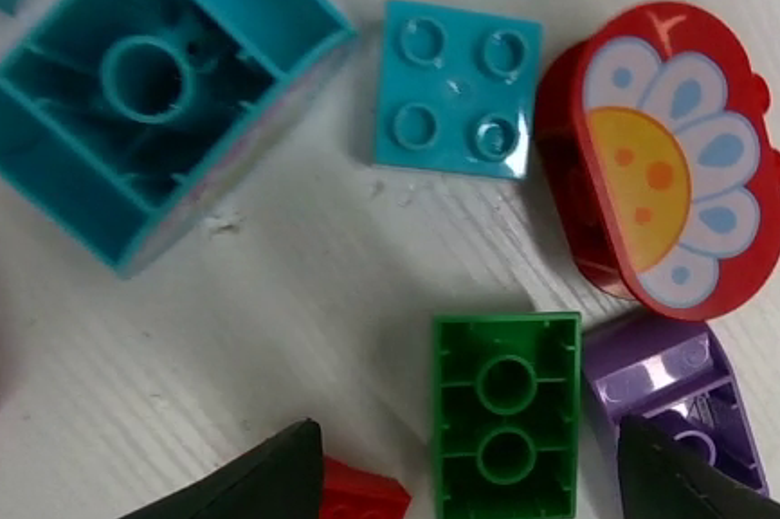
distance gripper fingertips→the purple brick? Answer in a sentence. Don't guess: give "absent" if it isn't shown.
I estimate 1.9 inches.
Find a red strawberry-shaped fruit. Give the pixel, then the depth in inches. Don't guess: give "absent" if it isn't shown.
absent
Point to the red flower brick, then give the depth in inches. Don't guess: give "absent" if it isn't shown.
(672, 148), 5.5 inches
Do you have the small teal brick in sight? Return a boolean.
True
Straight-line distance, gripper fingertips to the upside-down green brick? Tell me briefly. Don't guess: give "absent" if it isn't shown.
About 0.4 inches from the upside-down green brick.
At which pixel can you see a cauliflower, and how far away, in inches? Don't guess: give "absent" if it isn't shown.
absent
